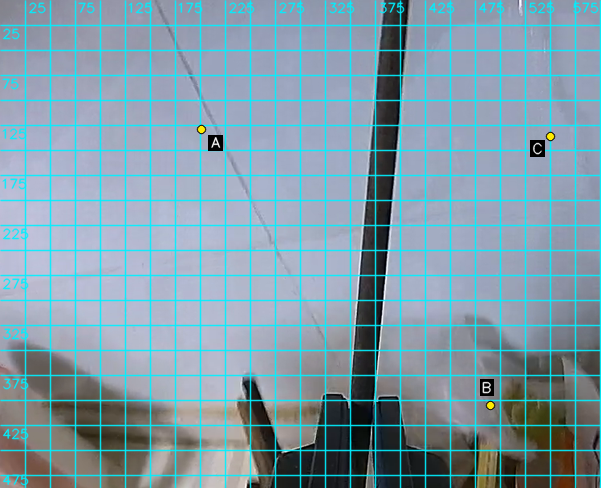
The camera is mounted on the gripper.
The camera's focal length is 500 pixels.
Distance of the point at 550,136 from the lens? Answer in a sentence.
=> Its depth is about 0.209 meters.
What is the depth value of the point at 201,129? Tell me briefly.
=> Estimated at 0.246 meters.
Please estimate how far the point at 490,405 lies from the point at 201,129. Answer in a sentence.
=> It's about 0.206 meters.
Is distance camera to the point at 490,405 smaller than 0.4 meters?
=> Yes
